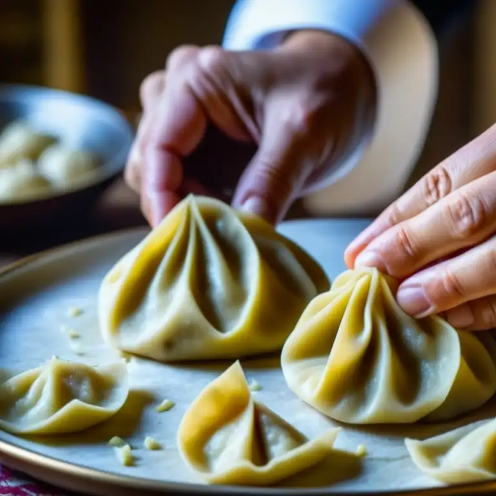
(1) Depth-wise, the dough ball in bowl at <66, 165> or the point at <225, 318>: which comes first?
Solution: the point at <225, 318>
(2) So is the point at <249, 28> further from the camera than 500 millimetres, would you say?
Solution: yes
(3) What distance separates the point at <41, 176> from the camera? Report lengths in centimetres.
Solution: around 77.3 centimetres
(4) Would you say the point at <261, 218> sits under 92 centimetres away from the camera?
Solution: yes
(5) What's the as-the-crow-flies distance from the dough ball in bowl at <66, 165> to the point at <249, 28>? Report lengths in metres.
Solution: around 0.129 metres
